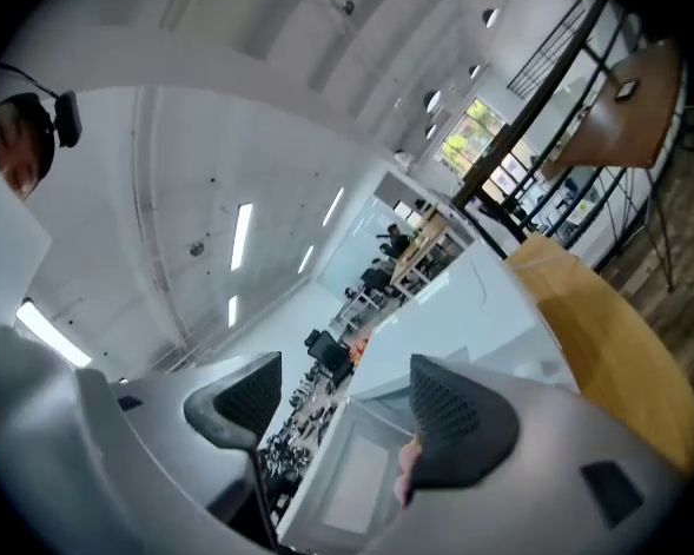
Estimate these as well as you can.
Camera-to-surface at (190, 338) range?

3.76 meters.

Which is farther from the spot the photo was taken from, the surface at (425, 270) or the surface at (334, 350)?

The surface at (425, 270).

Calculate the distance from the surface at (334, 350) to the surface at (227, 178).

3.51 meters.

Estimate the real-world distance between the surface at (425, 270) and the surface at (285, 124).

3.95 meters.

